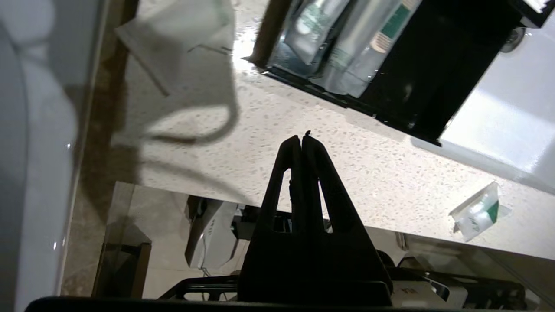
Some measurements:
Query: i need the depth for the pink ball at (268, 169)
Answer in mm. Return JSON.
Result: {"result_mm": null}
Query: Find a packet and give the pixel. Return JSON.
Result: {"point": [477, 214]}
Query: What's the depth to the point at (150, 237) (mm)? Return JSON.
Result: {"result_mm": 1320}
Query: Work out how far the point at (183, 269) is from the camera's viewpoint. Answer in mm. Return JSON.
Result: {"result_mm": 1452}
